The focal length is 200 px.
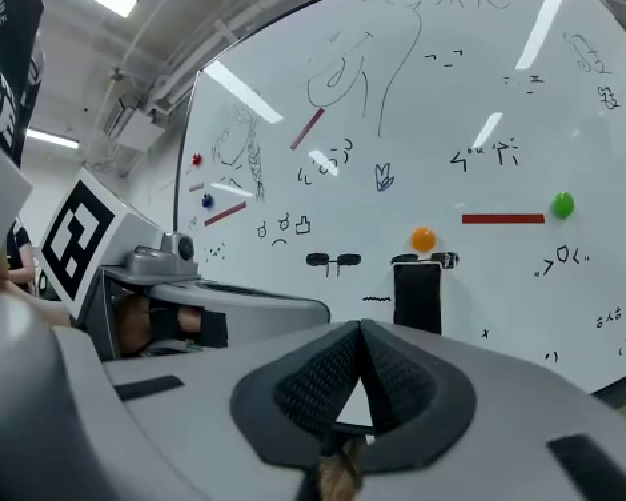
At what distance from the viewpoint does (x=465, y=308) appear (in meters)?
0.191

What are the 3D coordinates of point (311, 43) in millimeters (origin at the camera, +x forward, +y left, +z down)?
(284, 29, -408)

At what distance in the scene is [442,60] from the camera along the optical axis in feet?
0.567

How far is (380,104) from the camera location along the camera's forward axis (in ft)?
0.746

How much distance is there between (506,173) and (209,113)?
625mm

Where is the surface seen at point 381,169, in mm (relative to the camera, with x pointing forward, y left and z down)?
(233, -86, -104)

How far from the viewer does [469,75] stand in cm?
15.8

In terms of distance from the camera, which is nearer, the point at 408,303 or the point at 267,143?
the point at 408,303

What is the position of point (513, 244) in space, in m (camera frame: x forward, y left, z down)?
(0.158, -0.225, 0.001)

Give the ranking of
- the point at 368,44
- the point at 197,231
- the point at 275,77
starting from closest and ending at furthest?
1. the point at 368,44
2. the point at 275,77
3. the point at 197,231

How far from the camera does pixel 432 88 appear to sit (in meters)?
0.188

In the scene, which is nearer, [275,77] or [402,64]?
[402,64]

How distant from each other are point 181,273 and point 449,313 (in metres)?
0.275

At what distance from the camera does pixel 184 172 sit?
1.564 ft

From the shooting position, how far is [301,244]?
29.8cm

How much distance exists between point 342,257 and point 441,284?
12.9 cm

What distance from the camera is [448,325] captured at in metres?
0.202

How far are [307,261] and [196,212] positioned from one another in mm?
311

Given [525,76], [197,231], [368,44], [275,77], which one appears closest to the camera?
[525,76]

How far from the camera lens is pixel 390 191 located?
0.752ft

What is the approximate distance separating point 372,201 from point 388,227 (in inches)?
1.54

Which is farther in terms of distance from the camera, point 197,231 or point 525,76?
point 197,231

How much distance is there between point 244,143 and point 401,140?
0.295m
